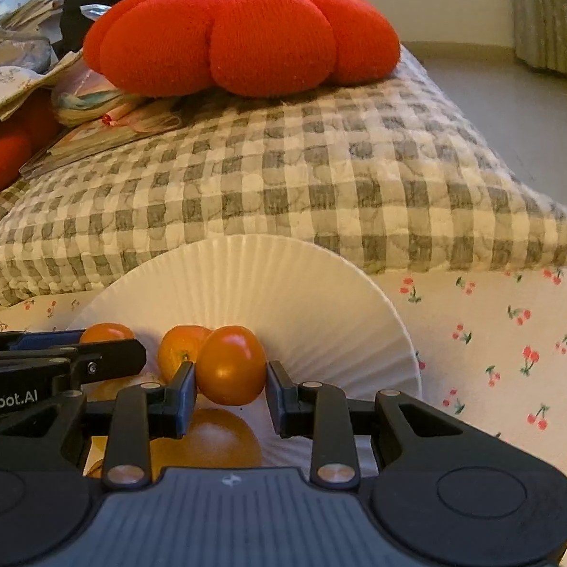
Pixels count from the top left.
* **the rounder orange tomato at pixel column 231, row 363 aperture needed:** 3 centimeters.
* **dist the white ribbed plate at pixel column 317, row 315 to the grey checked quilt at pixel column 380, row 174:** 10 centimeters.
